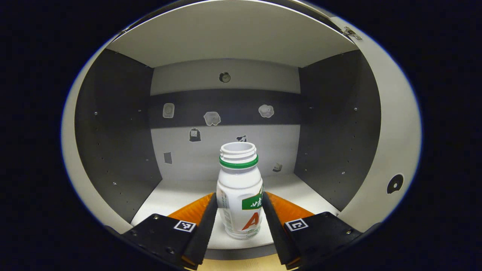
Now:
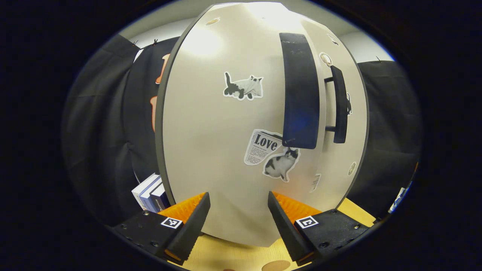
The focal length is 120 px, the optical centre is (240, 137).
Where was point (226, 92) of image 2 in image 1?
out of view
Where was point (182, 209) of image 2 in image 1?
on the gripper
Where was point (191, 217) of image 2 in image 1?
on the gripper
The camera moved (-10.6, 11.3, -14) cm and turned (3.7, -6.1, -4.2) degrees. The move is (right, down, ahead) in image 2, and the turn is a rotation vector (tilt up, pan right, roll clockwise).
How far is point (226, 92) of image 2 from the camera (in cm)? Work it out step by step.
Same point in image 1: out of view, so can't triangulate
Depth ≈ 14.4 cm
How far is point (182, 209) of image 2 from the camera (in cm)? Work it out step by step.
Same point in image 1: it moves with the camera, so can't triangulate
Depth ≈ 8.9 cm
